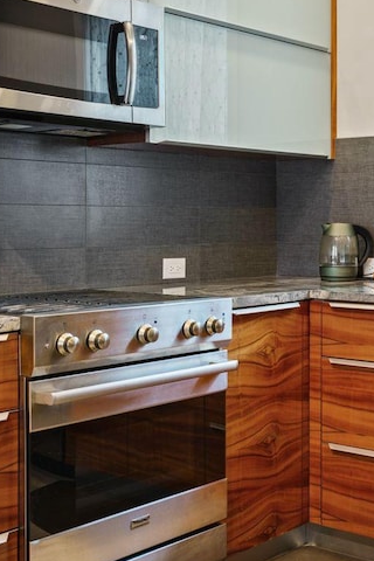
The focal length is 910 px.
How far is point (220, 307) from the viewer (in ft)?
9.06

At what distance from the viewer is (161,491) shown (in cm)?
264

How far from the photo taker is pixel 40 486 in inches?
91.6

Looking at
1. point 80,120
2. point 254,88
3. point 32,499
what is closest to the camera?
point 32,499

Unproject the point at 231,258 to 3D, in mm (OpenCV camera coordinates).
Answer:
(188, -91, 3781)

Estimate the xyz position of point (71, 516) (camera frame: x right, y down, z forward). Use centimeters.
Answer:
(-29, 61, 240)

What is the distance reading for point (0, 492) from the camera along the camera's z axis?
227 centimetres

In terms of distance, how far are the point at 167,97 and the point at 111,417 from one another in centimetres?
114

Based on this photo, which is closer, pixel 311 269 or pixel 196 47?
pixel 196 47

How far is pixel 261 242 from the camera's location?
393 centimetres

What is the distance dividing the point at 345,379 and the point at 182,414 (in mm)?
681

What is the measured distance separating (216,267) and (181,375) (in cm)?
115

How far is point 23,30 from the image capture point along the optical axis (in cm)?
252

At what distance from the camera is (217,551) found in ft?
9.25

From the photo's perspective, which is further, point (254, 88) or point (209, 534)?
point (254, 88)

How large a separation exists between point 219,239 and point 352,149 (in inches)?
26.4

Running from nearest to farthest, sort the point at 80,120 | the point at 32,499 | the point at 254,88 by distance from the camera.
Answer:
the point at 32,499
the point at 80,120
the point at 254,88

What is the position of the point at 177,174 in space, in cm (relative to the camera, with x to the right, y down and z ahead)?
(-4, -41, 354)

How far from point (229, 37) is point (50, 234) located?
0.96 metres

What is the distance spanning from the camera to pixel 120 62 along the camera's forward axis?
278 centimetres

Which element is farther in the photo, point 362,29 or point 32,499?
point 362,29

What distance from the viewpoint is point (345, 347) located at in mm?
3085

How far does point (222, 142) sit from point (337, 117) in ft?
2.43
